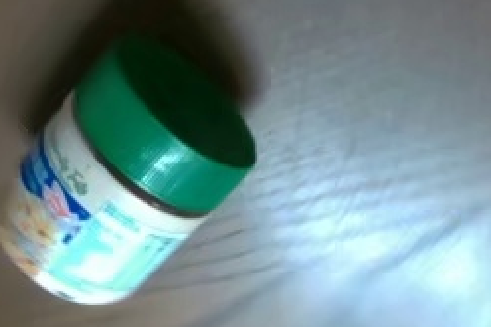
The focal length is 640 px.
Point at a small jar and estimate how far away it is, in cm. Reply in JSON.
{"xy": [141, 157], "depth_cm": 21.1}
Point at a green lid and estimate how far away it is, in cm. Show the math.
Location: (159, 119)
Endpoints: (95, 68), (235, 185)
Size in pixels = √((235 − 95)² + (185 − 68)²) = 182 px
True size ≈ 6.1 cm
Depth = focal length × true size ÷ size in pixels = 640 × 6.1 ÷ 182 = 21.5 cm
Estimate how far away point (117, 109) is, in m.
0.209
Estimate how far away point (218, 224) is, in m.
0.293
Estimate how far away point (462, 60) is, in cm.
24.6
